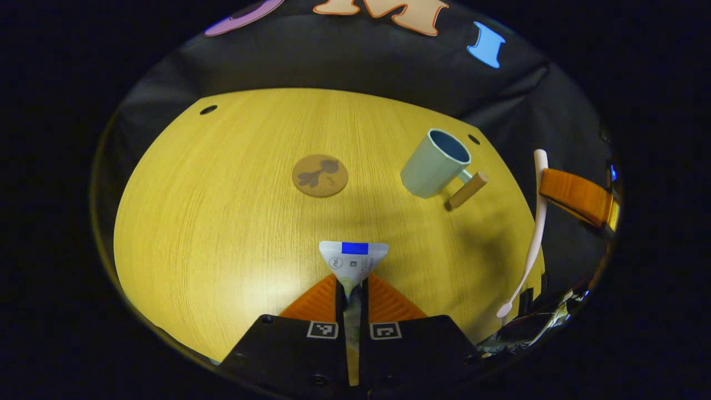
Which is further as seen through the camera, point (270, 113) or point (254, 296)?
point (270, 113)

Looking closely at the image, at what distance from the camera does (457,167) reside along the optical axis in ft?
0.606

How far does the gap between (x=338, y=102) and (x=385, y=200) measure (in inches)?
12.08

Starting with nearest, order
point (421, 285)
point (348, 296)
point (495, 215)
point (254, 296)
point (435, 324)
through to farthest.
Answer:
point (435, 324), point (348, 296), point (254, 296), point (421, 285), point (495, 215)

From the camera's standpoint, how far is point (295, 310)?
80 millimetres

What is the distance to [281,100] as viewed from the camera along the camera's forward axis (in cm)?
31.9

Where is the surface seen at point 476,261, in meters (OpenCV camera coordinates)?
(0.190, 0.100, 0.223)

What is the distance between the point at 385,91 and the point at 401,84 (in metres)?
0.057

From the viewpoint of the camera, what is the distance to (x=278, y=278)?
16.2 cm

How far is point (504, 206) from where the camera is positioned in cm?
30.4

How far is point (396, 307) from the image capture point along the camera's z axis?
0.288ft

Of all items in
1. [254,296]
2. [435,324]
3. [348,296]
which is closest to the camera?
[435,324]

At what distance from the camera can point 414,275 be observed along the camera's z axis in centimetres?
19.5

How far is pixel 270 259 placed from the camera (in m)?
0.170

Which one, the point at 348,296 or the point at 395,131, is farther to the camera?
the point at 395,131

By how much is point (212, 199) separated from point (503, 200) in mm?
556

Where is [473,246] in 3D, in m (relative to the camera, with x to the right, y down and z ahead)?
(0.190, 0.074, 0.236)

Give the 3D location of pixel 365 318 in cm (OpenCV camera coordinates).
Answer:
(0.5, 6.8, 7.7)

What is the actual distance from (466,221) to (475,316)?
181 mm

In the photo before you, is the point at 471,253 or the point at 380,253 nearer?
the point at 380,253

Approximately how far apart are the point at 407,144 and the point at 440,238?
211 millimetres

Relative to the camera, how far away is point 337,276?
11.6 cm

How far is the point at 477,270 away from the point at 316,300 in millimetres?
253
